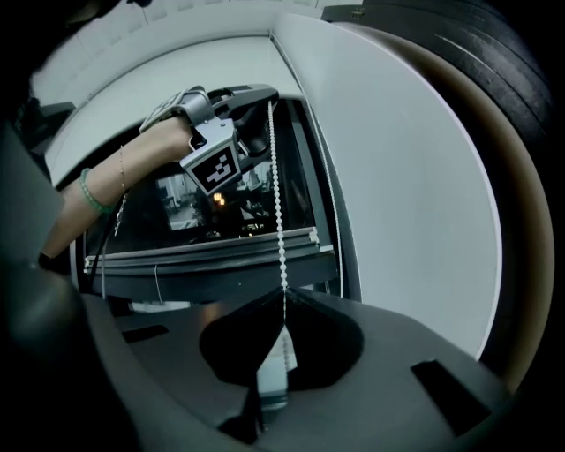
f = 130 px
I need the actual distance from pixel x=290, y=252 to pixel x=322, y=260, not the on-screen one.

roughly 0.081 meters

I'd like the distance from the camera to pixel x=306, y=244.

roughly 0.285 meters

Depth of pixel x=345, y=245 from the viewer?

roughly 0.264 meters

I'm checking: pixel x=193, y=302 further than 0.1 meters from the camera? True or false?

true

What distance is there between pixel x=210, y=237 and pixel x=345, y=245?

roughly 0.292 meters

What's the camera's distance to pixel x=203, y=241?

roughly 0.266 meters

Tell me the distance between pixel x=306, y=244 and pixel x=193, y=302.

roughly 0.290 meters

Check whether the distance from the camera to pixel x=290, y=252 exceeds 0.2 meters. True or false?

true

